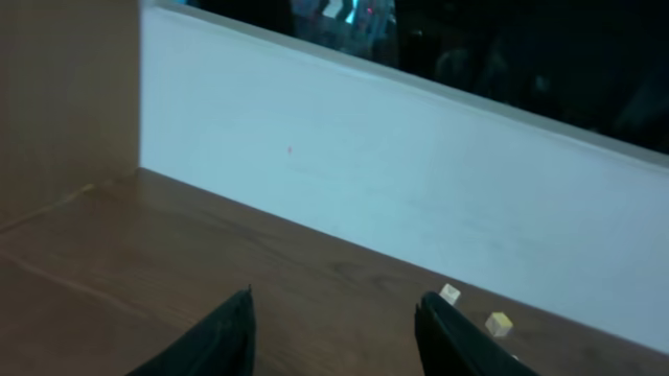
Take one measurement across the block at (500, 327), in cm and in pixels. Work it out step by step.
Actual span ≈ 4.4 cm
Opposite edges: (490, 316), (507, 334)
Span in the image = √((507 - 490)² + (334 - 316)²) = 25 px
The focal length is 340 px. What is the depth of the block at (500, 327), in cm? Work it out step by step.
Depth = focal length · actual span / span in the image = 340 · 4.4 / 25 = 59.8 cm
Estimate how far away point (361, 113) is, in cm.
65.4
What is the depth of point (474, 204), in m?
0.677
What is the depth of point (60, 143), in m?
0.595
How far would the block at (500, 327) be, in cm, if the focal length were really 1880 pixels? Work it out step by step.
Depth = focal length · actual span / span in the image = 1880 · 4.4 / 25 = 330.9 cm
